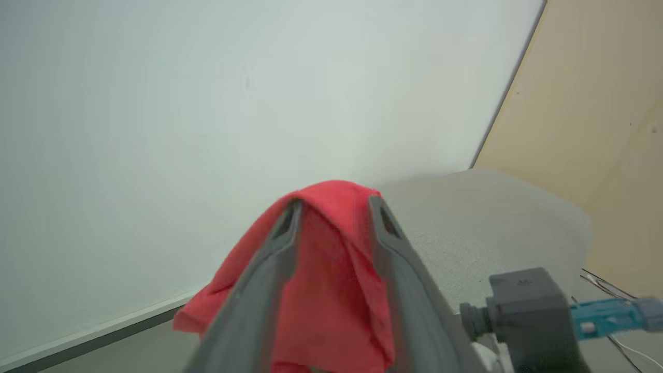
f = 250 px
what is distance of point column 140, row 349 to the camera
Give it in cm. Roughly is fine.
53 cm

I'd like the distance from the camera to point column 74, row 360. Give it in cm. Roughly is fine.
48 cm

Is the distance from the camera to point column 55, row 141 greater than the distance to point column 140, row 344?
no

what depth is point column 148, row 361 at
Give it in cm. Roughly is fine.
52 cm

